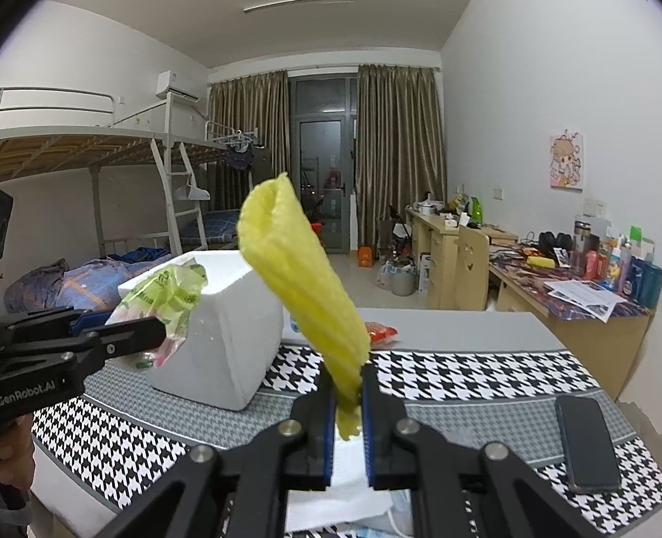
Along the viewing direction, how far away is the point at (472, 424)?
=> 0.28 m
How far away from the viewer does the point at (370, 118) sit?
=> 3.47 m
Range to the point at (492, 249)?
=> 1.16 m
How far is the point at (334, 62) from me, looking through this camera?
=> 3.32 m
